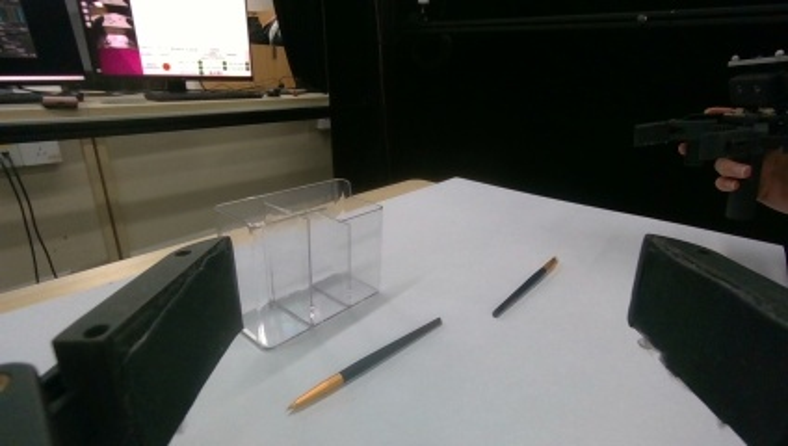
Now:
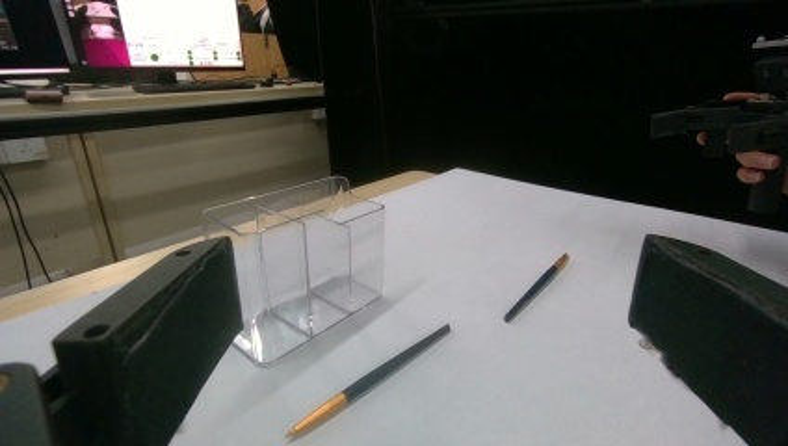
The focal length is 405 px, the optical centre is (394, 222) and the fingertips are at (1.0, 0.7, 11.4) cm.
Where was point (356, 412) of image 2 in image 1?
[351, 390]
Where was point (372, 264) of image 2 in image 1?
[371, 263]
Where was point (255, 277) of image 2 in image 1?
[261, 271]
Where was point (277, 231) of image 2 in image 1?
[283, 227]
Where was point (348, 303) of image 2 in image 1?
[347, 297]
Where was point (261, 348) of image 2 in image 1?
[265, 334]
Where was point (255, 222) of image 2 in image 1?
[263, 216]
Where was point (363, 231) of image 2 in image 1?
[363, 232]
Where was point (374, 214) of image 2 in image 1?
[373, 213]
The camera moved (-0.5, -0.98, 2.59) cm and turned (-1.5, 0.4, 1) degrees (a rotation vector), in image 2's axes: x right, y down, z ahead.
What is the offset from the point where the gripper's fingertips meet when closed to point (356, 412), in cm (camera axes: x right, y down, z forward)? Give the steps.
In image 1: (351, 390)
Lens distortion: small
Without the rotation = (351, 390) rotated by (1.5, -0.4, -1) degrees = (351, 379)
Disparity in y = 379 - 412 = -33 px
Pixels from centre = 379 - 222 = 157 px
Depth = (focal length · move down - pixels from centre · move ahead) / disparity = (405 · (-0.98) - 157 · 2.59) / (-33) = (-396.9 - 406.63) / (-33) = -803.53 / (-33) = 24.3 cm
Right of the camera = (x - centre x) · depth / focal length = (356 - 394) · 24.3 / 405 = -2.3 cm
Down from the camera = (y - centre y) · depth / focal length = (412 - 222) · 24.3 / 405 = 11.4 cm
From the fingertips = (right, down, depth) - fingertips = (-2.3, 11.4, 24.3) - (1.0, 0.7, 11.4) = (-3.3, 10.7, 12.9) cm
Between the fingers? no
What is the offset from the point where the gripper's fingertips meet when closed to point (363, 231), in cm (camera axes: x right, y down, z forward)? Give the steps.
In image 1: (363, 232)
Lens distortion: small
Without the rotation = (363, 232) rotated by (1.5, -0.4, -1) degrees = (360, 222)
Disparity in y = 222 - 231 = -9 px, too small to triangulate
Depth ≈ 31.6 cm
Right of the camera = (x - centre x) · depth / focal length = (363 - 394) · 31.6 / 405 = -2.4 cm
Down from the camera = (y - centre y) · depth / focal length = (231 - 222) · 31.6 / 405 = 0.7 cm
From the fingertips = (right, down, depth) - fingertips = (-2.4, 0.7, 31.6) - (1.0, 0.7, 11.4) = (-3.4, 0.0, 20.2) cm
Between the fingers? no
